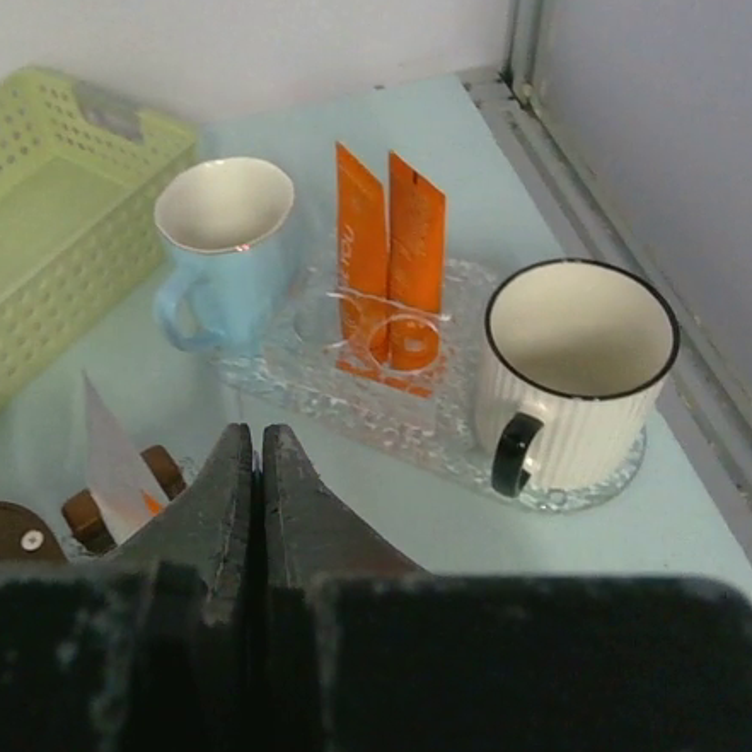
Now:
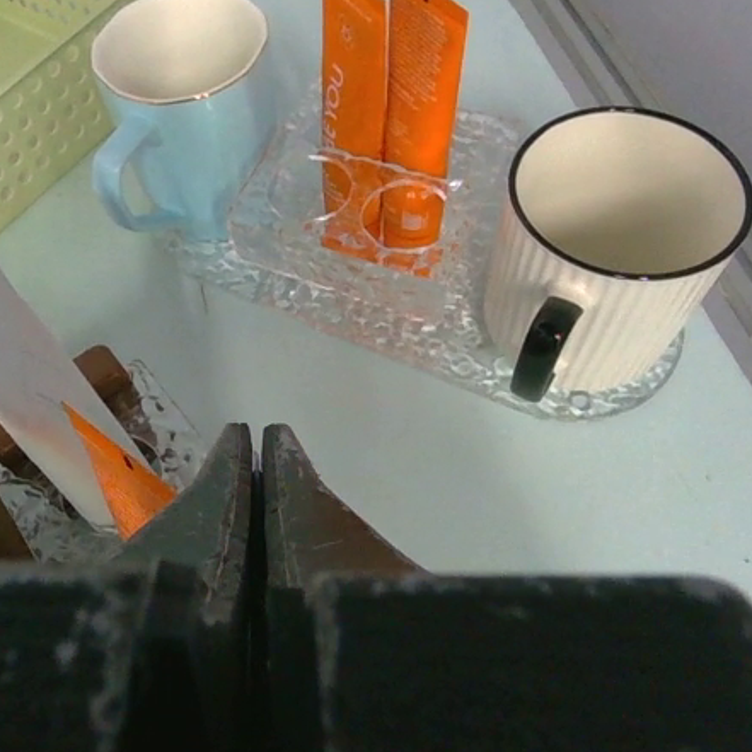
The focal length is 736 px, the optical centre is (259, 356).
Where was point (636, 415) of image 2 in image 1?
[605, 510]
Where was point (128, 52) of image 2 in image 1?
[184, 210]
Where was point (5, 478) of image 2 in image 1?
[79, 551]
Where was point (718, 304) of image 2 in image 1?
[681, 415]
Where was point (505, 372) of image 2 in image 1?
[489, 472]
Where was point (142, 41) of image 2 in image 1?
[195, 202]
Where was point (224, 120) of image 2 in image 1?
[259, 265]
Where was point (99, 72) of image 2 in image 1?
[161, 227]
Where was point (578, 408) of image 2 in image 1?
[555, 503]
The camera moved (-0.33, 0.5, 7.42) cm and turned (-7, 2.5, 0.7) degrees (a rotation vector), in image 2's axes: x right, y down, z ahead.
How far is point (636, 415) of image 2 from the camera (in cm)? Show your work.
Same point in image 1: (605, 510)
Lens distortion: small
Corrected for the turn = (605, 510) rotated by (7, -2.5, -0.7) degrees = (562, 412)
Disparity in x = 562 - 636 = -74 px
Pixels from centre = 562 - 259 = 303 px
Depth = (focal length * move right - pixels from centre * move ahead) / disparity = (736 * (-0.33) - 303 * 7.42) / (-74) = (-242.88 - 2248.26) / (-74) = -2491.14 / (-74) = 33.7 cm
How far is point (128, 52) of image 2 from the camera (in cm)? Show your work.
Same point in image 1: (184, 210)
Lens distortion: small
Corrected for the turn = (184, 210) rotated by (7, -2.5, -0.7) degrees = (146, 114)
Disparity in y = 114 - 52 = 62 px
Pixels from centre = 114 - 356 = -242 px
Depth = (focal length * move down - pixels from centre * move ahead) / disparity = (736 * 0.5 - (-242) * 7.42) / 62 = (368 - (-1795.64)) / 62 = 2163.64 / 62 = 34.9 cm
